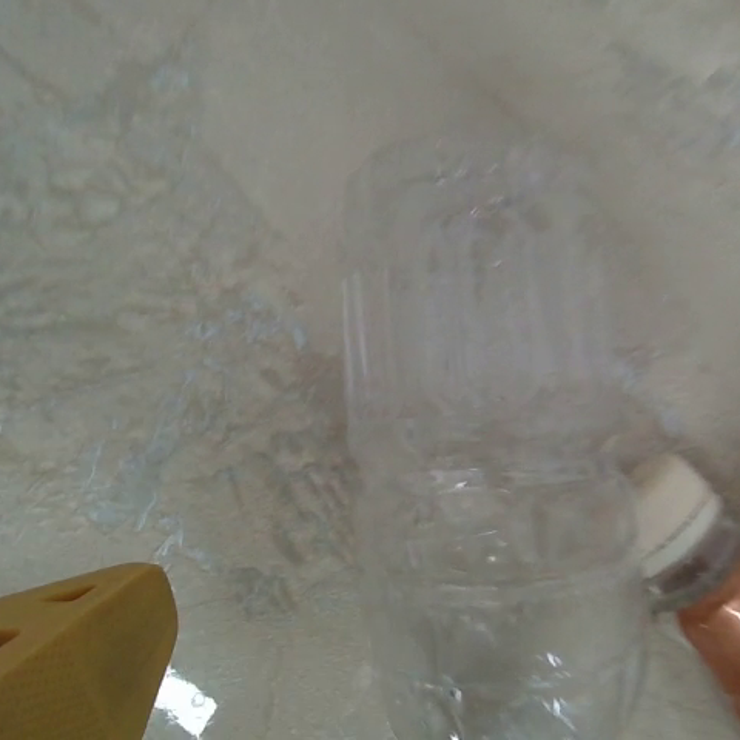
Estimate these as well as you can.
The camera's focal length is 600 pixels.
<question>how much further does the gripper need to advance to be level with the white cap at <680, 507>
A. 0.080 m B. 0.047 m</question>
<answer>B. 0.047 m</answer>
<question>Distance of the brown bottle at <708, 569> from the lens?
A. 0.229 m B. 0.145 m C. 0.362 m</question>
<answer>B. 0.145 m</answer>
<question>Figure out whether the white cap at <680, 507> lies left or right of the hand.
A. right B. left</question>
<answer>A. right</answer>
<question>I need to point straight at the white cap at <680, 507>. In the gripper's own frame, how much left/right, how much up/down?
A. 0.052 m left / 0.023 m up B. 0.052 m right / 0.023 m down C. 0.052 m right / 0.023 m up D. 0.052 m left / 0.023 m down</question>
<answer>B. 0.052 m right / 0.023 m down</answer>
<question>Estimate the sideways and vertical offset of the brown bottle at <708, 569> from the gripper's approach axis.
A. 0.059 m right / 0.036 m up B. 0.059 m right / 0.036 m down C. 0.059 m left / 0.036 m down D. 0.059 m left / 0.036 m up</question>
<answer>B. 0.059 m right / 0.036 m down</answer>
